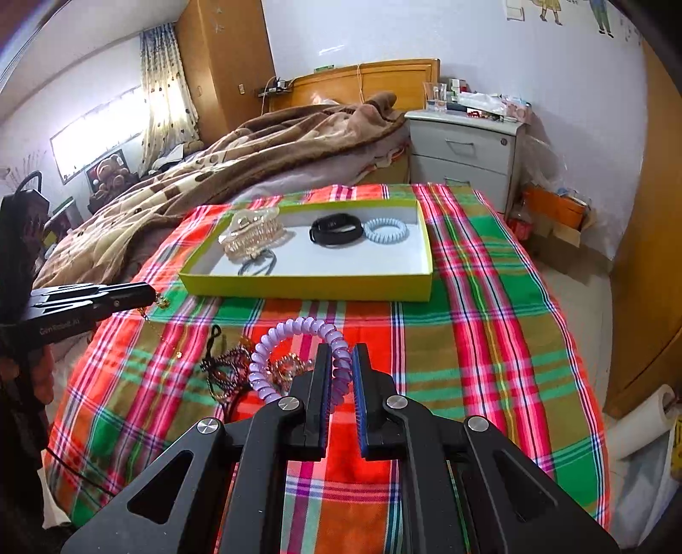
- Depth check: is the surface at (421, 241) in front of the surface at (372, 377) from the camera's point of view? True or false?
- false
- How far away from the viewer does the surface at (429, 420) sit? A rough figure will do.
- 68 mm
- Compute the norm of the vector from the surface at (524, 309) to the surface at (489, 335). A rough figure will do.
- 53 mm
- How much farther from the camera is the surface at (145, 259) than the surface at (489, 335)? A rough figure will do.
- 318 mm
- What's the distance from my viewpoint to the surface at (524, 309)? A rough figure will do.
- 204 mm
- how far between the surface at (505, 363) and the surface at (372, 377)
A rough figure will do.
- 146 mm
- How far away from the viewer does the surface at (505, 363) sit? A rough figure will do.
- 172 mm
